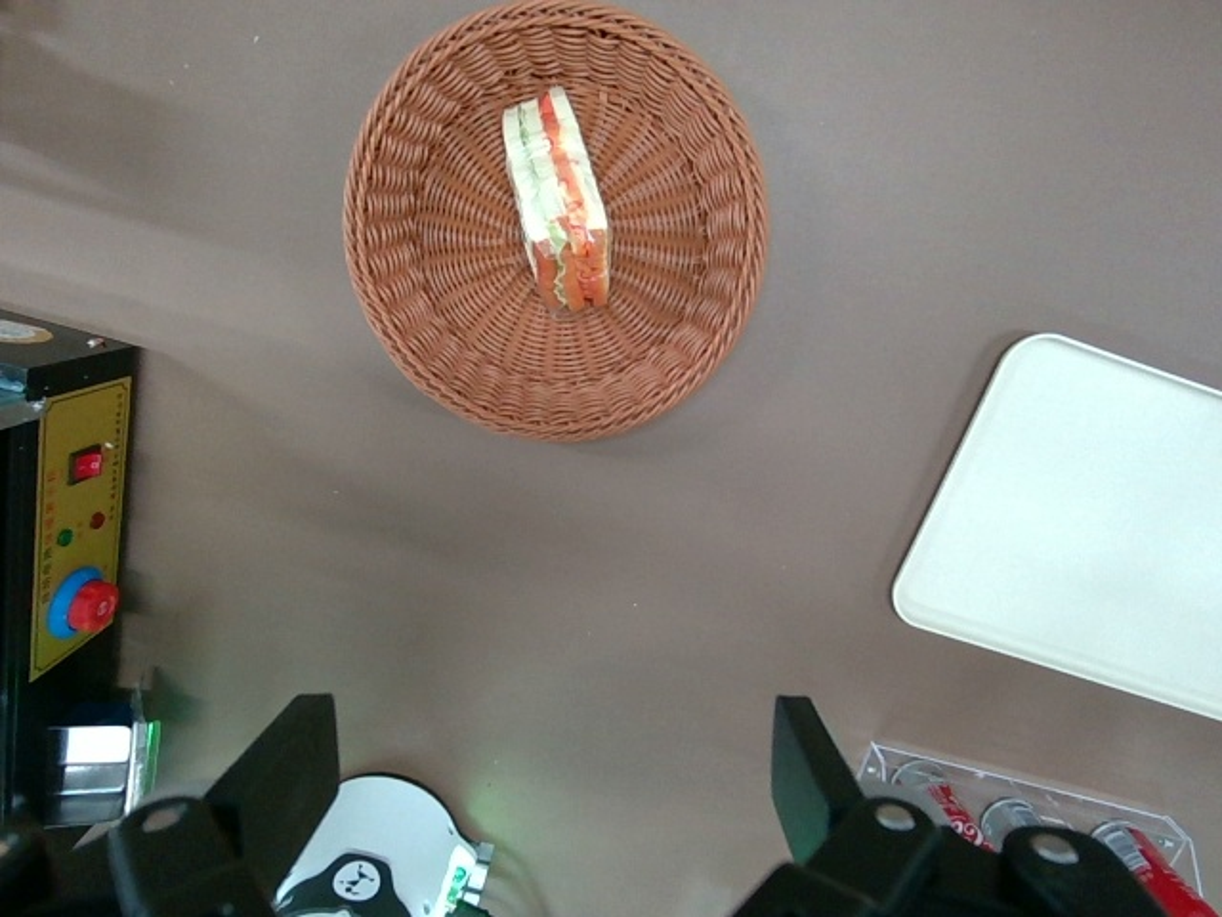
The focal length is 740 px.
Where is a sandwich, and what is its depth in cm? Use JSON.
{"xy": [558, 201], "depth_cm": 45.2}
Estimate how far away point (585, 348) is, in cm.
57.3
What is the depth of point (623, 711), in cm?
68.6
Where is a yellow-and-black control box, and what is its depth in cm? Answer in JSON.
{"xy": [67, 518], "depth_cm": 55.2}
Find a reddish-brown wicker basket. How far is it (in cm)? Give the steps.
Location: (422, 325)
Edges: (348, 178), (764, 261)
Size in the image = √((764 − 348)² + (261 − 178)²) = 424 px
Physical size ≈ 29.1 cm
Depth = focal length × physical size / size in the image = 740 × 29.1 / 424 = 50.8 cm
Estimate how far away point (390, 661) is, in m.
0.677
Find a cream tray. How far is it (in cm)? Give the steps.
Location: (1089, 518)
Edges: (1051, 668), (1145, 365)
Size in the image = √((1145 − 1051)² + (668 − 365)²) = 317 px
Physical size ≈ 27.1 cm
Depth = focal length × physical size / size in the image = 740 × 27.1 / 317 = 63.3 cm
